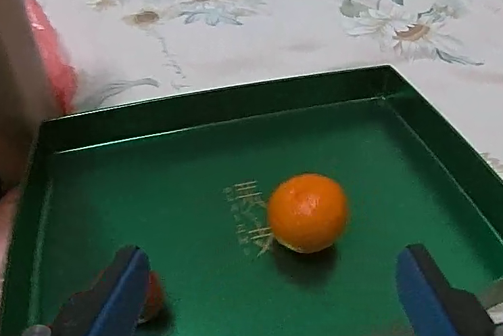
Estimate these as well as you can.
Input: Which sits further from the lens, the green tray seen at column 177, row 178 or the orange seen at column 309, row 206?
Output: green tray
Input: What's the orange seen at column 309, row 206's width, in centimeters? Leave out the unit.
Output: 4.4
